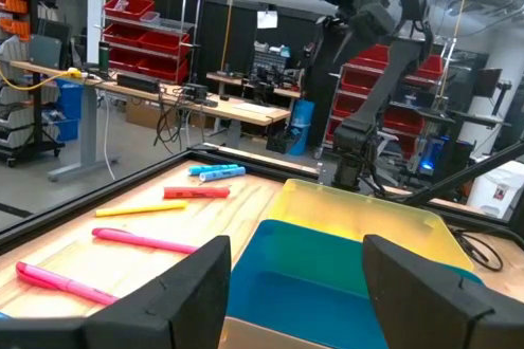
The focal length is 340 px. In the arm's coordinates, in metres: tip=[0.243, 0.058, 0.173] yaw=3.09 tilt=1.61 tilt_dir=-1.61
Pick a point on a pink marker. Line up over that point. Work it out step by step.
Pink marker: pixel (34, 275)
Where the gripper would land: below the picture
Gap right in the picture ~ -0.213 m
Gap up in the picture ~ 0.194 m
Picture right, in the arm's axes = (cos(yaw), sin(yaw)) = (cos(3.09), sin(3.09)) = (-0.999, 0.052)
Picture up, in the arm's axes = (-sin(yaw), cos(yaw)) = (-0.052, -0.999)
Move = gap right * picture right + gap up * picture up = -0.213 * (-0.999, 0.052) + 0.194 * (-0.052, -0.999) = (0.203, -0.205) m
Target = tip + move = (0.243, 0.058) + (0.203, -0.205) = (0.446, -0.147) m
Length of the move = sqrt(0.203**2 + (-0.205)**2) = 0.289 m
Lined up already (within 0.02 m)? 0.289 >= 0.02, so no
